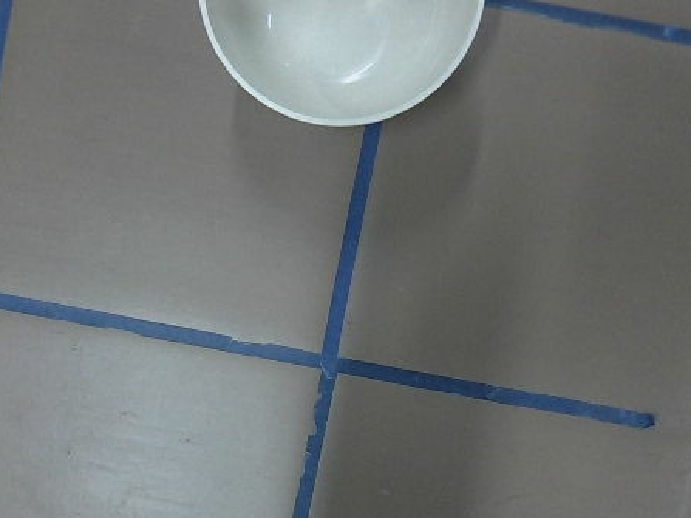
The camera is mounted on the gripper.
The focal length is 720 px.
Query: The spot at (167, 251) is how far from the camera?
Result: about 44.9 centimeters
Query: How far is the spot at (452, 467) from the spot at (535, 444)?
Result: about 5.5 centimeters
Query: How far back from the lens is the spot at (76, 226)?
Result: about 44.8 centimeters
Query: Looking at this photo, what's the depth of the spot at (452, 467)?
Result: about 45.0 centimeters
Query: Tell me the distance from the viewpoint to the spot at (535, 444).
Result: about 45.2 centimeters
